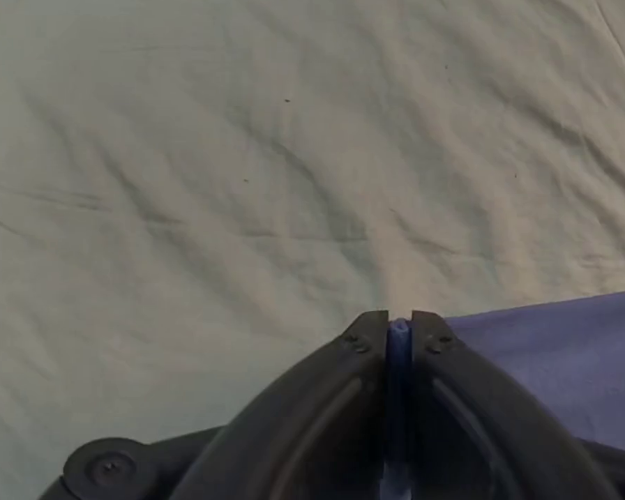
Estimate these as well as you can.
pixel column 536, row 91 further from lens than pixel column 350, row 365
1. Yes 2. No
1
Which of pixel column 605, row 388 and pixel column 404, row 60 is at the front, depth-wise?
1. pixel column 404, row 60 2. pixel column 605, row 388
2
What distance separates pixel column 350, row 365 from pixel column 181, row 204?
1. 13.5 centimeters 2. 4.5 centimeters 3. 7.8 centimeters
1
